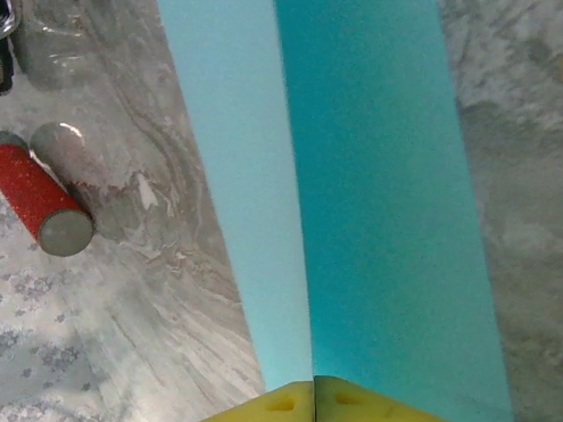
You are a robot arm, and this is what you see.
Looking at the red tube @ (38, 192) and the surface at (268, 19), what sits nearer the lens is the surface at (268, 19).
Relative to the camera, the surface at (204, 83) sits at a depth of 143mm.
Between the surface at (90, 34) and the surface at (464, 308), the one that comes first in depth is the surface at (464, 308).
